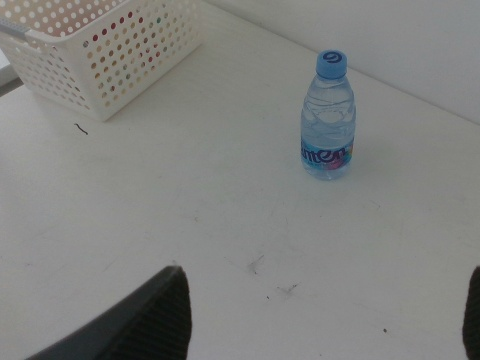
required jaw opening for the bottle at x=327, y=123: 6 centimetres
